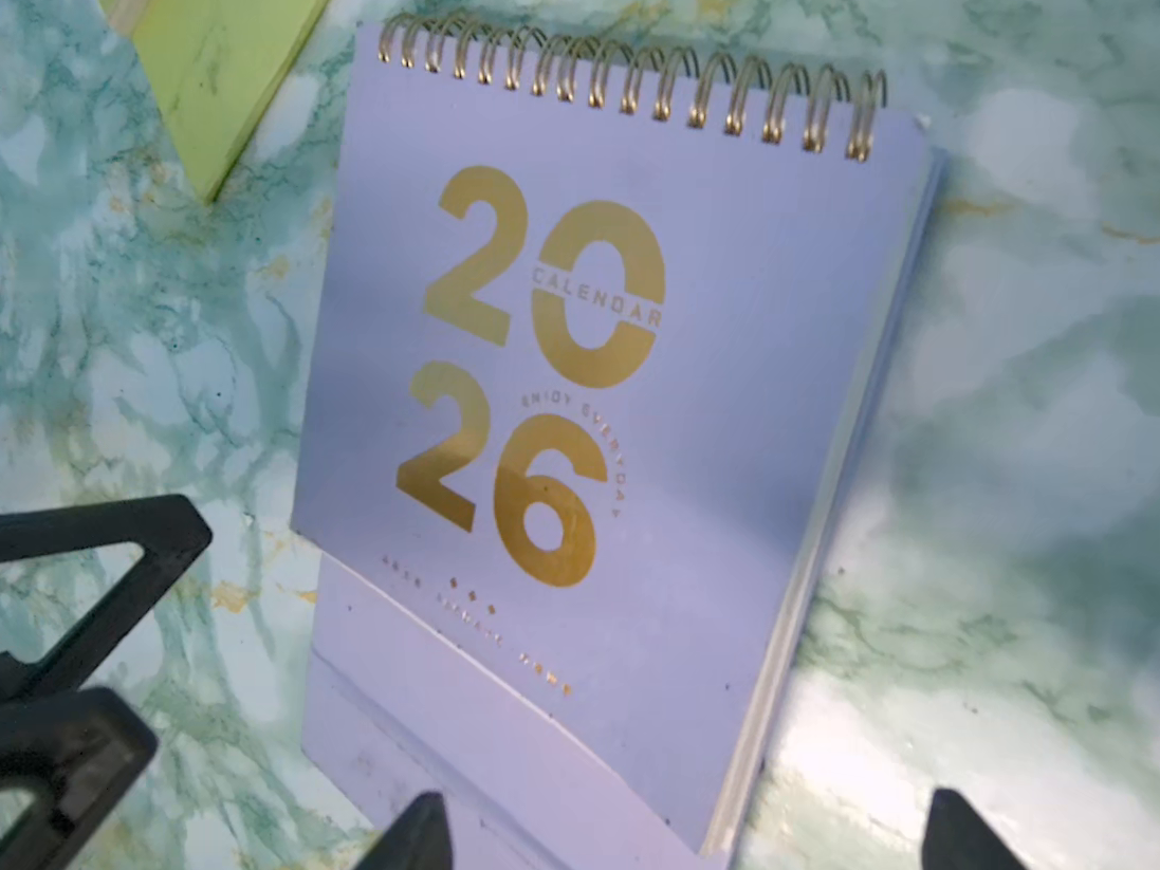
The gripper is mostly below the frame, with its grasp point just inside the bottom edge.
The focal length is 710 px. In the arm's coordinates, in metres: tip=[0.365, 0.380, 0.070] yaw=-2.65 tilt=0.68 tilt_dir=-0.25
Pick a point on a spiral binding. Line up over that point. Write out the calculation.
Spiral binding: pixel (504, 41)
Going straight down, the gripper lands at: (815, 689)
Gap right in the picture ~ -0.078 m
Gap up in the picture ~ 0.137 m
Picture right, in the arm's axes = (cos(yaw), sin(yaw)) = (cos(-2.65), sin(-2.65)) = (-0.882, -0.472)
Picture up, in the arm's axes = (-sin(yaw), cos(yaw)) = (0.472, -0.882)
Move = gap right * picture right + gap up * picture up = -0.078 * (-0.882, -0.472) + 0.137 * (0.472, -0.882) = (0.133, -0.084) m
New position = tip + move = (0.365, 0.380) + (0.133, -0.084) = (0.498, 0.296) m
Length of the move = sqrt(0.133**2 + (-0.084)**2) = 0.157 m
Lined up to begin with (within 0.02 m)? 0.157 >= 0.02, so no
